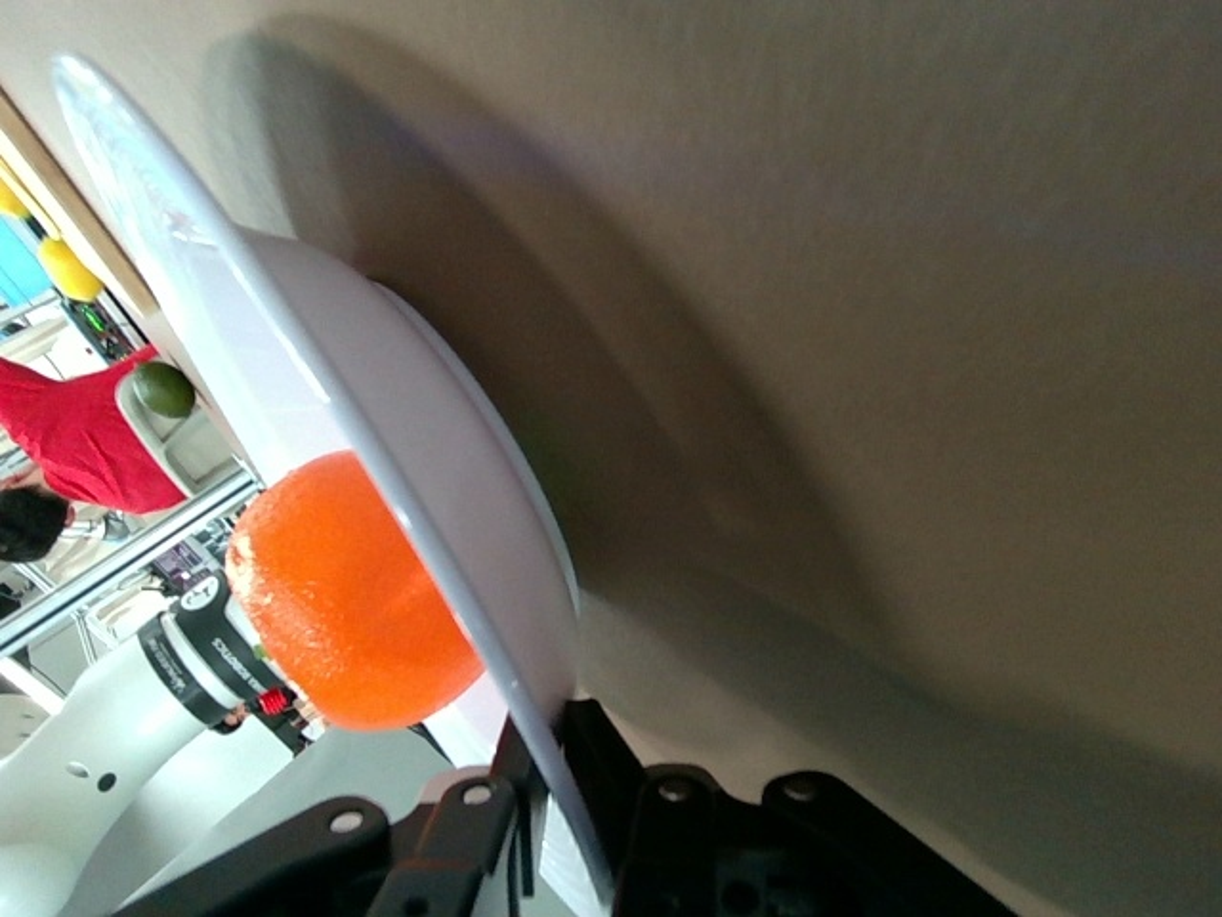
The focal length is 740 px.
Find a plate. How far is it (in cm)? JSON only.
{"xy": [316, 362], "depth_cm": 9.2}
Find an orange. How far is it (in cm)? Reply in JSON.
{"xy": [340, 600], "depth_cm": 15.5}
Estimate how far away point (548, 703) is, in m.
0.130
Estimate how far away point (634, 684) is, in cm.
21.8
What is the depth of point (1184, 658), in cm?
7.0
